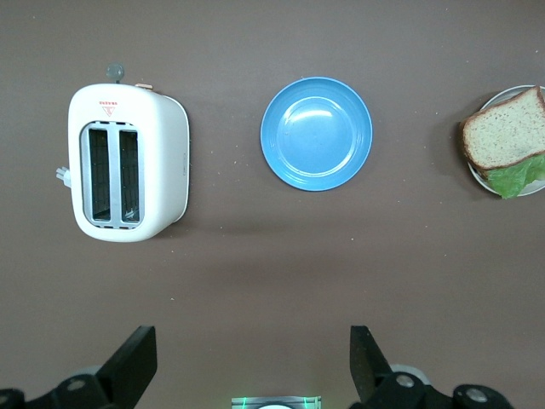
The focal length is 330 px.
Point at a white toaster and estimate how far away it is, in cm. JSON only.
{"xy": [128, 176], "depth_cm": 48.2}
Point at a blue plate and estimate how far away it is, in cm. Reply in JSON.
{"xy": [317, 127], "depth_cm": 59.8}
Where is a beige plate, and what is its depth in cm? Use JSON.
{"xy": [515, 89], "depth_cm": 59.9}
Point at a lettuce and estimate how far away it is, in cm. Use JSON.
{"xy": [507, 181], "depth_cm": 58.9}
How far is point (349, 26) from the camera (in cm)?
57.3
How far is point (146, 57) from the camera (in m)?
0.577
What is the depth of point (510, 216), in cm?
64.4
